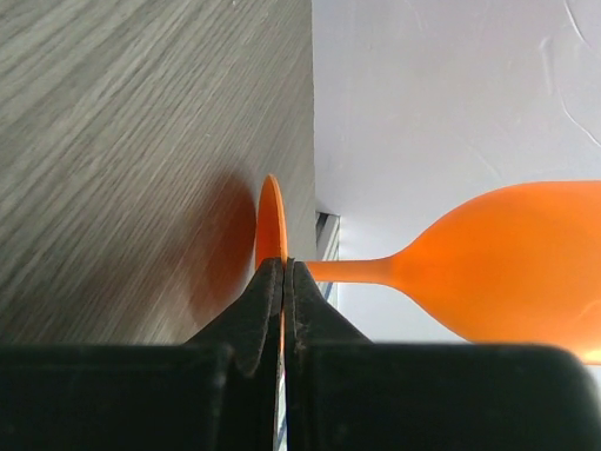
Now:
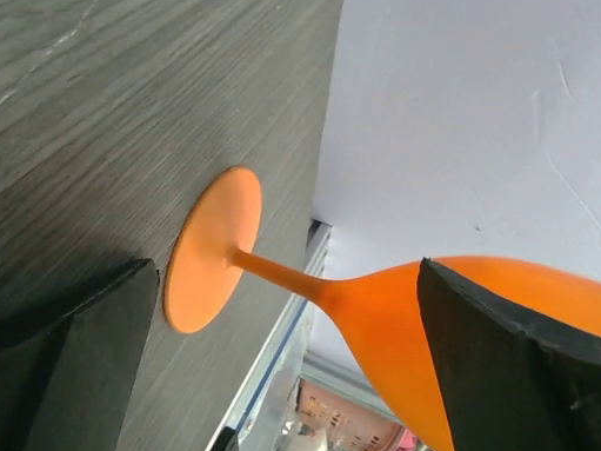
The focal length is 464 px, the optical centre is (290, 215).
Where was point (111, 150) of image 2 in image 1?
[41, 237]
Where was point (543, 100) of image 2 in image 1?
[553, 48]
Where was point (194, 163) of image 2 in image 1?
[164, 211]
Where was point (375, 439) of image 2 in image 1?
hidden
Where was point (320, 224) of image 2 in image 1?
[327, 216]
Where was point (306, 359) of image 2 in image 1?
hidden
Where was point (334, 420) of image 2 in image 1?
hidden
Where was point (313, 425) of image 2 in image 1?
hidden
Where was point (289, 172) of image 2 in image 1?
[284, 179]
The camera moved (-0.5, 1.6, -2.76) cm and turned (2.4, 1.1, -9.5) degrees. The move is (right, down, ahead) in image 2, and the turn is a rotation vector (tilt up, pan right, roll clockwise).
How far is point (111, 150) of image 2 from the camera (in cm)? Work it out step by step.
In image 1: (41, 237)
Lens distortion: small
With the camera's turn undone = (41, 237) rotated by (-2.4, -1.1, 9.5) degrees = (27, 214)
Parallax in x = 27 - 111 = -84 px
Pixels from centre = 27 - 290 = -263 px
Depth = (focal length * move right - pixels from centre * move ahead) / parallax = (464 * (-0.5) - (-263) * (-2.76)) / (-84) = (-232 - 725.88) / (-84) = -957.88 / (-84) = 11.4 cm
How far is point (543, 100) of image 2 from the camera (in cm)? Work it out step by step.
In image 1: (553, 48)
Lens distortion: small
With the camera's turn undone = (553, 48) rotated by (-2.4, -1.1, 9.5) degrees = (560, 115)
Parallax in x = 560 - 543 = 17 px
Pixels from centre = 560 - 290 = 270 px
Depth = (focal length * move right - pixels from centre * move ahead) / parallax = (464 * (-0.5) - 270 * (-2.76)) / 17 = (-232 - (-745.2)) / 17 = 513.2 / 17 = 30.2 cm
